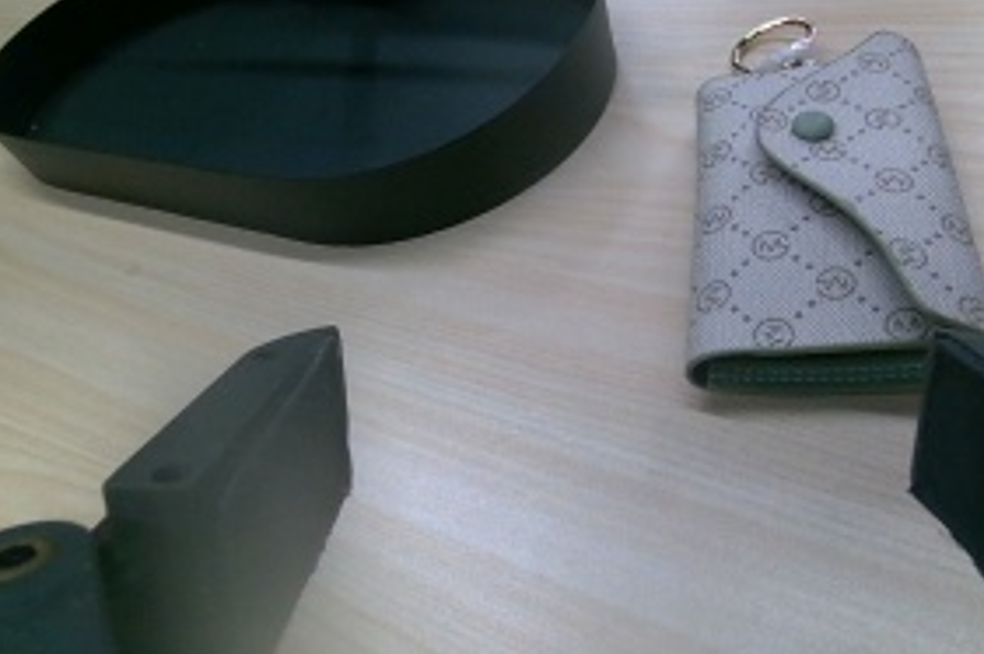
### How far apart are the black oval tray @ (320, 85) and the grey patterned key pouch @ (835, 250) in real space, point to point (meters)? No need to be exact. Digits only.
0.23

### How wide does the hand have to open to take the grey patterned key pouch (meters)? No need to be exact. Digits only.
0.06

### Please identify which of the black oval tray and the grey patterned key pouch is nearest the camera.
grey patterned key pouch

